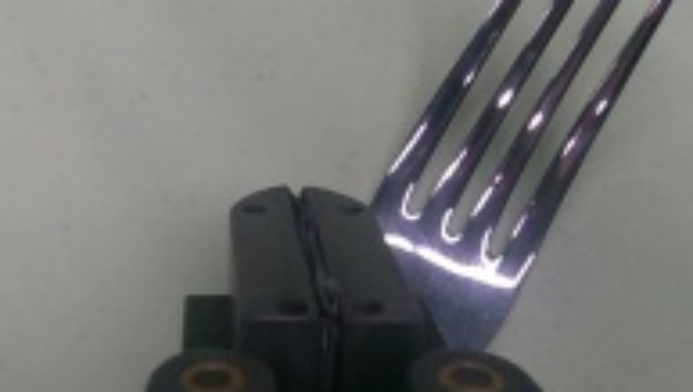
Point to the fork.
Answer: 450,264
